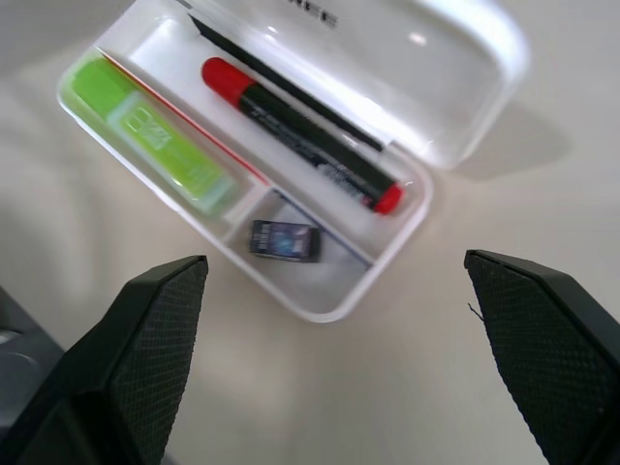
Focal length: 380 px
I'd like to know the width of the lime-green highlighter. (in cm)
That'd be about 2 centimeters.
